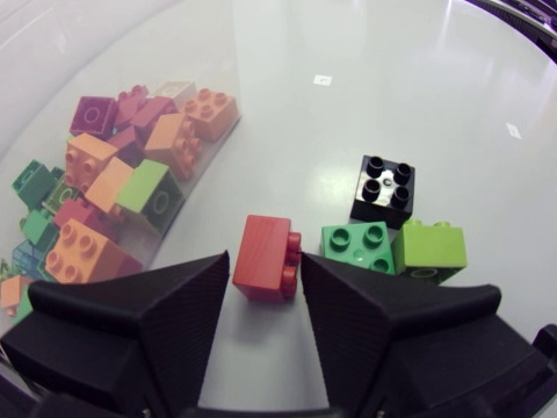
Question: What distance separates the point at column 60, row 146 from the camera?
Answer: approximately 5.8 cm

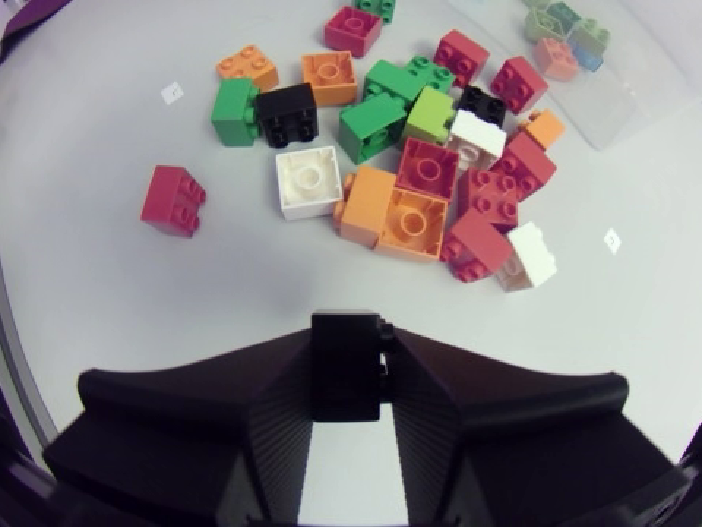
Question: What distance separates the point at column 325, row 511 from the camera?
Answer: approximately 15.5 cm

